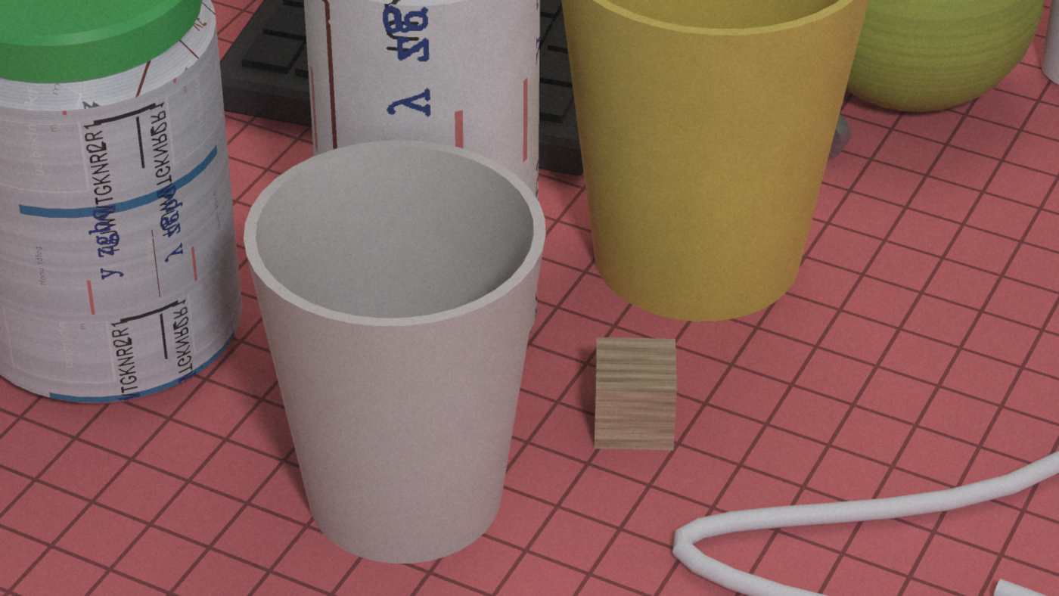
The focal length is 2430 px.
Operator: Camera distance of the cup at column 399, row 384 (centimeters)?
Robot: 59.9
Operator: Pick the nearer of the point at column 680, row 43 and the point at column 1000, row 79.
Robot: point at column 680, row 43
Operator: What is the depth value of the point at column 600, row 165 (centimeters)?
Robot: 70.6
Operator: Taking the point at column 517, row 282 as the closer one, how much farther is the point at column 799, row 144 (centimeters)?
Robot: 9.2
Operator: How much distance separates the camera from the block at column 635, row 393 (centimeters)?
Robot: 67.3
